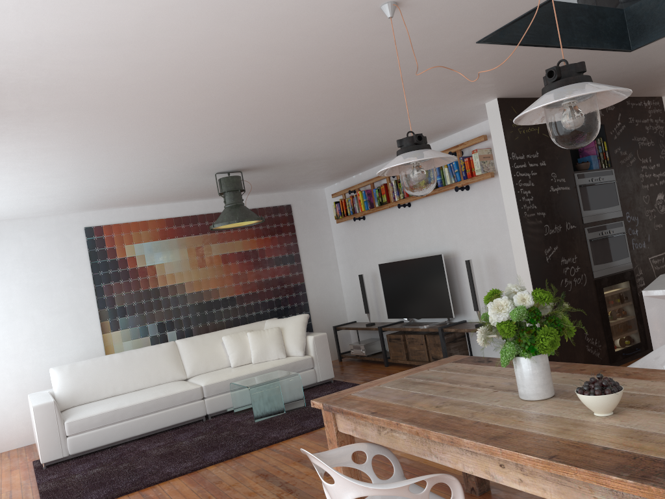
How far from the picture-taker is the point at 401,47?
3.24 meters

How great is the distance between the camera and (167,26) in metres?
2.49

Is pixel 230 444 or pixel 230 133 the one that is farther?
pixel 230 444

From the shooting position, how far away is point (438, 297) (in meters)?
6.40

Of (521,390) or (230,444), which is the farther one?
(230,444)

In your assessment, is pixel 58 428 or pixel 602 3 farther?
pixel 58 428

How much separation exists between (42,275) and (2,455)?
1.94 meters

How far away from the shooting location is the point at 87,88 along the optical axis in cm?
303

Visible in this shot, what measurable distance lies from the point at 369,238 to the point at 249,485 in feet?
14.3

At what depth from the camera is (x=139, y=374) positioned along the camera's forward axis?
6.16 meters

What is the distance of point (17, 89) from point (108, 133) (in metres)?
1.01

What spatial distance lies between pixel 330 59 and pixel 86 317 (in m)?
4.93

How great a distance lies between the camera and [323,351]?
6645mm

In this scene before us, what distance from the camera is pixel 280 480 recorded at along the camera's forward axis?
12.7 ft

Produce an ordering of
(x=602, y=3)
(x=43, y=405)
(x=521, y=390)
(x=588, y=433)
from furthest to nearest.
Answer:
(x=43, y=405)
(x=602, y=3)
(x=521, y=390)
(x=588, y=433)

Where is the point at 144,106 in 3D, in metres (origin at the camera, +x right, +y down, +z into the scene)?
(-1.14, -0.86, 3.48)

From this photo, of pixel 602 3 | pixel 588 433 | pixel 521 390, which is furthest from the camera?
pixel 602 3

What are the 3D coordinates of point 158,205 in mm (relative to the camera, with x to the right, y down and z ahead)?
(-2218, -558, 7327)

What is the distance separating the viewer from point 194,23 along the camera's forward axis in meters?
2.50

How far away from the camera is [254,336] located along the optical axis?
6636mm

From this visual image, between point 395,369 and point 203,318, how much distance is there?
2545 mm

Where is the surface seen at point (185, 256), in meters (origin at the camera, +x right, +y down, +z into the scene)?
(-1.89, 0.09, 7.42)

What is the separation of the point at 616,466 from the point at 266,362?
5.31 metres
